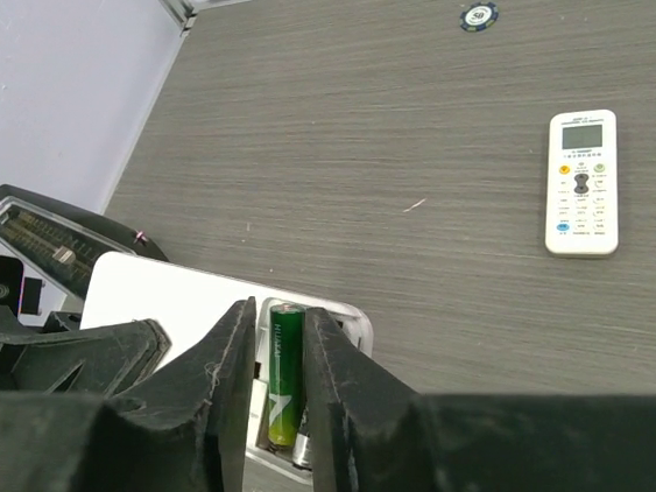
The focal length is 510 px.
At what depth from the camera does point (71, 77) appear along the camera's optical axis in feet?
2.239

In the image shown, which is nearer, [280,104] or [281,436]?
[281,436]

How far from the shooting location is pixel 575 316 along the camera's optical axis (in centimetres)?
40.0

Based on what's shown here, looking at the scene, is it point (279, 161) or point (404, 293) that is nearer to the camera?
point (404, 293)

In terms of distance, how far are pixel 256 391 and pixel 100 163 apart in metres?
0.685

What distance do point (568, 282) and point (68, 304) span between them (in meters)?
0.570

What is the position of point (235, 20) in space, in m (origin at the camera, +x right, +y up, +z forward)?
(-0.138, 0.336, 0.748)

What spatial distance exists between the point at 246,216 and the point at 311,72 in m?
0.205

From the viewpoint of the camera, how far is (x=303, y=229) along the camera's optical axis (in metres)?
0.535

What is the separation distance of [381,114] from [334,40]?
0.150 meters

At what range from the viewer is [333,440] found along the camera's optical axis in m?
0.080

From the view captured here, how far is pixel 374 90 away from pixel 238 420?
516 millimetres

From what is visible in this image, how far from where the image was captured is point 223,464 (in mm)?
93

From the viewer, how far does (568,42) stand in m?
0.510

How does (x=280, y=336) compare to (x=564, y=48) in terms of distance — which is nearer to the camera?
(x=280, y=336)

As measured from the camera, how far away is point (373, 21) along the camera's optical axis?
2.072 feet

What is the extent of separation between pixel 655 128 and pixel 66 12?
2.315 feet

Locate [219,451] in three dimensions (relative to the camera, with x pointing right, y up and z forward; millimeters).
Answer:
(-19, -37, 87)

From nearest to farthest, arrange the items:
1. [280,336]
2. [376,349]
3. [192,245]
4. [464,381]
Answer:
[280,336] < [464,381] < [376,349] < [192,245]

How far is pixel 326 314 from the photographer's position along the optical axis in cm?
13.3

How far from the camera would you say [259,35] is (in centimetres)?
71.1

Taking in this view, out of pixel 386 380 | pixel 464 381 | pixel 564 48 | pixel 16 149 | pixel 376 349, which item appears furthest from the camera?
pixel 16 149

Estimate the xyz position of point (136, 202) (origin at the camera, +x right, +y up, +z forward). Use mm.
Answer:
(-257, 59, 658)
